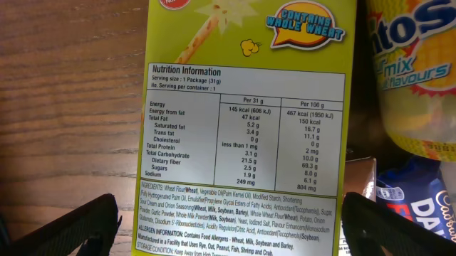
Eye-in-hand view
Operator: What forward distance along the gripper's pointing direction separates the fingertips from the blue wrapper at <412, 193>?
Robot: 19 millimetres.
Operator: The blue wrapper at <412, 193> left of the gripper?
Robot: Nope.
